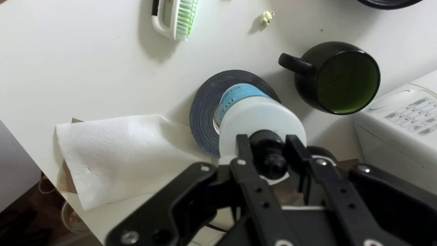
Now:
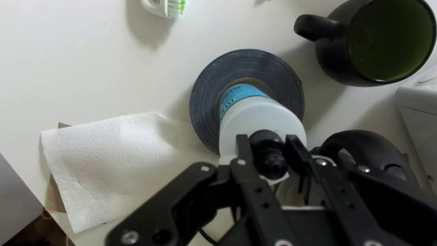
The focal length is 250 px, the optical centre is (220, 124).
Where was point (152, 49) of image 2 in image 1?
[159, 63]
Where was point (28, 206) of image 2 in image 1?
[22, 180]
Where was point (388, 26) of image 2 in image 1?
[349, 66]
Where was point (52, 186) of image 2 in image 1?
[64, 170]
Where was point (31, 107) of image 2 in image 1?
[48, 103]
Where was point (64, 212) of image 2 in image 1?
[75, 193]
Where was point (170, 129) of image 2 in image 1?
[171, 130]
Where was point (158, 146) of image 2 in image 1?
[161, 143]
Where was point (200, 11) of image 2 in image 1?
[202, 34]
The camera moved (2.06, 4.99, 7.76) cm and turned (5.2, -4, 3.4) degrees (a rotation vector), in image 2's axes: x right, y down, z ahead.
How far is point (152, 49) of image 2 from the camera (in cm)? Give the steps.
Same point in image 1: (159, 63)
Lens distortion: small
With the camera's turn undone = (159, 63) rotated by (-5.2, 4, -3.4) degrees = (175, 90)
Shift in y = 90 − 49 = 41 px
Pixels from centre = 90 − 124 = -34 px
Depth = (focal length × move down − pixels from centre × move ahead) ÷ shift = (250 × 4.99 − (-34) × 7.76) ÷ 41 = (1247.5 − (-263.84)) ÷ 41 = 1511.34 ÷ 41 = 36.9 cm
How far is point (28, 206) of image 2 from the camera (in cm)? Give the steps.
Same point in image 1: (22, 180)
Lens distortion: small
With the camera's turn undone = (22, 180) rotated by (-5.2, 4, -3.4) degrees = (48, 212)
Shift in x = 48 − 28 = 20 px
Pixels from centre = 48 − 220 = -172 px
Depth = (focal length × move right − pixels from centre × move ahead) ÷ shift = (250 × 2.06 − (-172) × 7.76) ÷ 20 = (515 − (-1334.72)) ÷ 20 = 1849.72 ÷ 20 = 92.5 cm
